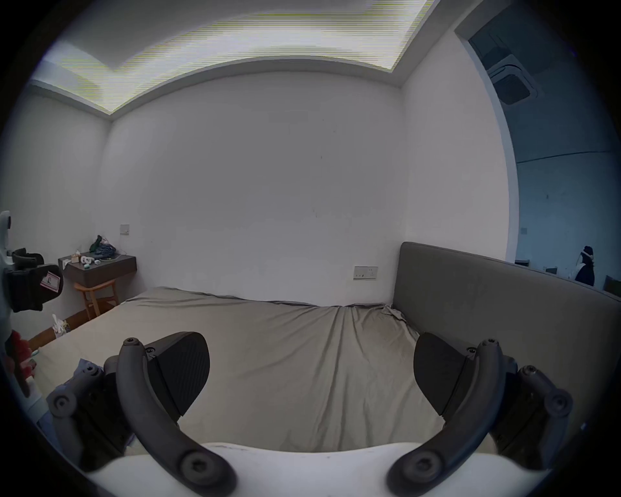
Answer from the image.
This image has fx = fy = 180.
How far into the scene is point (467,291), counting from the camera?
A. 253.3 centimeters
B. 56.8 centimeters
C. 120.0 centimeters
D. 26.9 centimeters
B.
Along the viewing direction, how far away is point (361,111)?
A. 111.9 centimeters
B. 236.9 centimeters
A.
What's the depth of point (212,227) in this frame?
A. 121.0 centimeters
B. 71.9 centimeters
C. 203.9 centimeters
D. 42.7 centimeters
A.
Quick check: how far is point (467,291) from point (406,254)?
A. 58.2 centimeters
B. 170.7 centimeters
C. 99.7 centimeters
A.
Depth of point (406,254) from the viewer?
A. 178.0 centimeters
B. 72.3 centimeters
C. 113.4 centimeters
C.
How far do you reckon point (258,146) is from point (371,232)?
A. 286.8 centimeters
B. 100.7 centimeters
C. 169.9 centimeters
B.
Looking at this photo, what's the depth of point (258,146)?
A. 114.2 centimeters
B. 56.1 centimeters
A.
